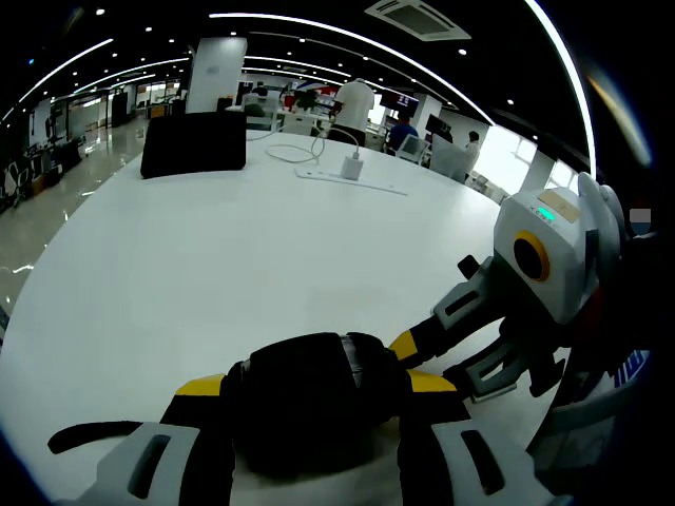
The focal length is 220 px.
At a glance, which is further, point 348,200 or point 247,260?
point 348,200

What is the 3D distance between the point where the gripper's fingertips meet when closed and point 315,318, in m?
0.076

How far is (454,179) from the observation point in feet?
4.690

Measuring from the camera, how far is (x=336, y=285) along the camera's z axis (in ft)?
0.743

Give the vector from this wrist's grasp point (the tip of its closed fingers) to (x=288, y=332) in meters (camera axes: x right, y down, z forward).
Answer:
(-0.033, -0.006, 0.057)

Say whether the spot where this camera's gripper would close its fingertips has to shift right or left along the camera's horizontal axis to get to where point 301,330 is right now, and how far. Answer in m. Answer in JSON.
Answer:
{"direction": "left", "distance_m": 0.023}

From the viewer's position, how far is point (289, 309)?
18.9 cm

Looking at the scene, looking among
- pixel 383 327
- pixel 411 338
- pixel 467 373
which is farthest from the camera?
pixel 383 327

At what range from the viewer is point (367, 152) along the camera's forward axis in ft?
2.886

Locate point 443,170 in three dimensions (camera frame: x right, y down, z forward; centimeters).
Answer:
(87.5, -71.6, 137.6)

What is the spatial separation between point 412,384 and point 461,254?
362 mm

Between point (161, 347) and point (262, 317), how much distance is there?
8.8 cm

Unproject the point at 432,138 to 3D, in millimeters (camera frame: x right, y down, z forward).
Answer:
(762, -908, 1258)

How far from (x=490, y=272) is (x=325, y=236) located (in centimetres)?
20.1

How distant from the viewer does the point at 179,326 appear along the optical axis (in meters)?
0.146

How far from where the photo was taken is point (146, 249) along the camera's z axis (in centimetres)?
19.0

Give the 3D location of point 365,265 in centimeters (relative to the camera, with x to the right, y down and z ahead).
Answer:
(4.8, -0.2, 26.3)

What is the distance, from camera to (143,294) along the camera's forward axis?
15.3cm

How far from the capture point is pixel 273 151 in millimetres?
549

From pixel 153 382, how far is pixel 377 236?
0.316 meters

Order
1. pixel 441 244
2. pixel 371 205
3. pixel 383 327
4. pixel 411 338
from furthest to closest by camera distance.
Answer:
pixel 371 205 > pixel 441 244 > pixel 383 327 > pixel 411 338

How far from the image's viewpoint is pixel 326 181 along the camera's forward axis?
447 mm

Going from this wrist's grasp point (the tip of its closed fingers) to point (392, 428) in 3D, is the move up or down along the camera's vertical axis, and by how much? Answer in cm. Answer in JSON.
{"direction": "down", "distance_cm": 6.0}

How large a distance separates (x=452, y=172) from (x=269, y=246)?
1.712m

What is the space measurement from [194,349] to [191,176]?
13.32 inches

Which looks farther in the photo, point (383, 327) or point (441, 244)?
point (441, 244)

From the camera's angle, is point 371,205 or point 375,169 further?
point 375,169
